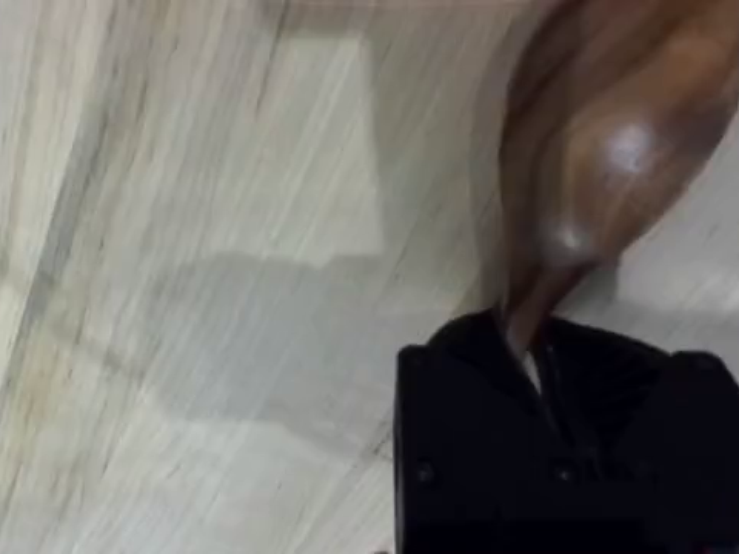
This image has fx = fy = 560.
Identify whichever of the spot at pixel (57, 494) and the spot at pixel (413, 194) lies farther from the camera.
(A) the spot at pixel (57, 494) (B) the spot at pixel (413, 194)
(A) the spot at pixel (57, 494)
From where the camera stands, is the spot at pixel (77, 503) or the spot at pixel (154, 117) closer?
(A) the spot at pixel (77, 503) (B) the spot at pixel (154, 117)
(B) the spot at pixel (154, 117)
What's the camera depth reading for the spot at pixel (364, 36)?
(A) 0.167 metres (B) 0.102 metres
(A) 0.167 metres
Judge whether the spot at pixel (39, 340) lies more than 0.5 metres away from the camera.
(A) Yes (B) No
(B) No
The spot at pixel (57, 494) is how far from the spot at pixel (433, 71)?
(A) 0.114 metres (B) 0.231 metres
(B) 0.231 metres
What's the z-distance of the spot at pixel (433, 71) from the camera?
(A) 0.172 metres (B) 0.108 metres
(A) 0.172 metres
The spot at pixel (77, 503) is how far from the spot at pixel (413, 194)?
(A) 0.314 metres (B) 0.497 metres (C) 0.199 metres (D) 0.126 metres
(C) 0.199 metres
